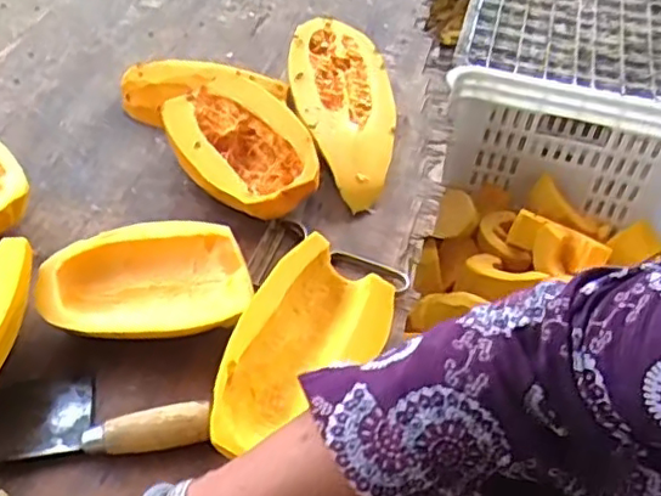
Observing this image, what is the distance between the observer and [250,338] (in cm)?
55.1

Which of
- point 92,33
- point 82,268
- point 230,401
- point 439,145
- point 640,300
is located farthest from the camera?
point 92,33

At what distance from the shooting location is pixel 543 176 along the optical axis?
41.40 inches

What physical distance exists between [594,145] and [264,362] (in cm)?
64.6

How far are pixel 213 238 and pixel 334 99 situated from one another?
0.880 feet

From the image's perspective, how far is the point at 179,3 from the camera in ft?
3.342

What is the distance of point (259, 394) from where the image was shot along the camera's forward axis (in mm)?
550

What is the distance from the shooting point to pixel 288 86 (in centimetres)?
81.0

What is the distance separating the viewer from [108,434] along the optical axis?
0.515 metres

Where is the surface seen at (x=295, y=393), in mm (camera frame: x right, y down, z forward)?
(-28, 118, 571)

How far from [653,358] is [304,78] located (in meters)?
0.589

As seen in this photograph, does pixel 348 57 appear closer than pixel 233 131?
No

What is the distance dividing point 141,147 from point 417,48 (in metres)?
0.384

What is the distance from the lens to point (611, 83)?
1.024 metres

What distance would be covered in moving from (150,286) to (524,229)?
503mm

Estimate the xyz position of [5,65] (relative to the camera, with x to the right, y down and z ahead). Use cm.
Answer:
(-42.0, -23.6, 90.6)

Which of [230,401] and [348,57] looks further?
[348,57]

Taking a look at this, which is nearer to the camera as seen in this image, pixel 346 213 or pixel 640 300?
pixel 640 300

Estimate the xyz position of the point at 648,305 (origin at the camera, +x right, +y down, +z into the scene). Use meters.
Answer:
(0.126, 0.023, 0.292)

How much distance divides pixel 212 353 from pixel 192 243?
0.331 ft

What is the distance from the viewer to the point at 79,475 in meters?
0.514

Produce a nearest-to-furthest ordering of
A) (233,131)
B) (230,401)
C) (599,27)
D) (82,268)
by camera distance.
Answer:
(230,401) < (82,268) < (233,131) < (599,27)

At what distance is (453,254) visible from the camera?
3.126 feet
